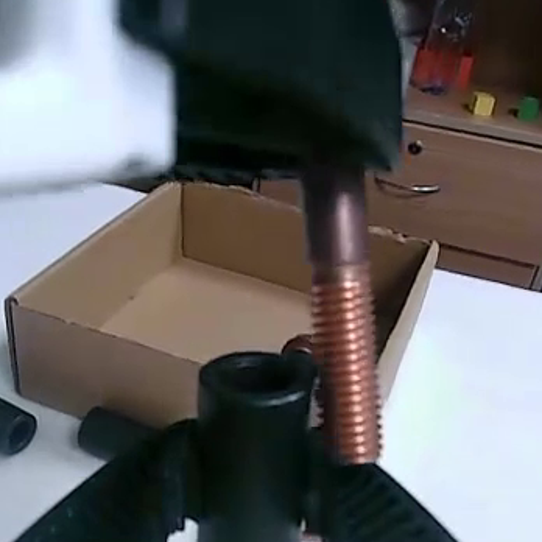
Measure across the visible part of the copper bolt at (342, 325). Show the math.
Physical size ≈ 4.9 cm
Endpoints: (332, 167), (352, 463)
Size in the image = √((352 - 332)² + (463 - 167)²) = 297 px
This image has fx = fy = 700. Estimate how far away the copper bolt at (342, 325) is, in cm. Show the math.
Distance = focal length × physical size / size in the image = 700 × 4.9 / 297 = 11.5 cm
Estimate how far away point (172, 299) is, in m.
0.407
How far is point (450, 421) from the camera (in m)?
0.340
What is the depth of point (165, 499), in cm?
11.5
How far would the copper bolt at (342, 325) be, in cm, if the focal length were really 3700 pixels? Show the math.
Distance = focal length × physical size / size in the image = 3700 × 4.9 / 297 = 61.0 cm
